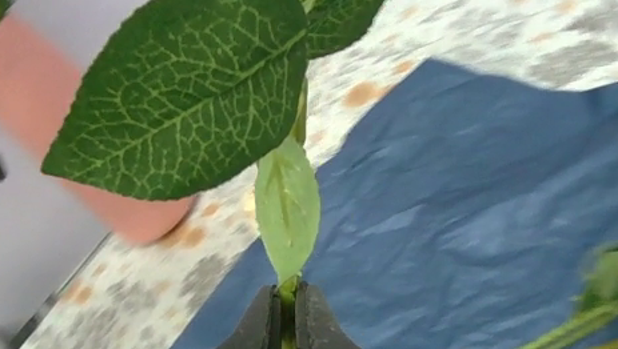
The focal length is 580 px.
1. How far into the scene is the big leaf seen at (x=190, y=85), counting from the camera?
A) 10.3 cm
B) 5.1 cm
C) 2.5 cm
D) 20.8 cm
A
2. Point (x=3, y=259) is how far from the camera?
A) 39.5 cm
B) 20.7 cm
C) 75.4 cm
C
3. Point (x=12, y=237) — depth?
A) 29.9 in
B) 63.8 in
A
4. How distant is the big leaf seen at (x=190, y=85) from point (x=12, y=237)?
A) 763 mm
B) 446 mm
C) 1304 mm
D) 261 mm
A
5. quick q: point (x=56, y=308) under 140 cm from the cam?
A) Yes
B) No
A
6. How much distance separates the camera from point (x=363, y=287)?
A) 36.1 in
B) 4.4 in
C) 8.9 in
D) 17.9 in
D
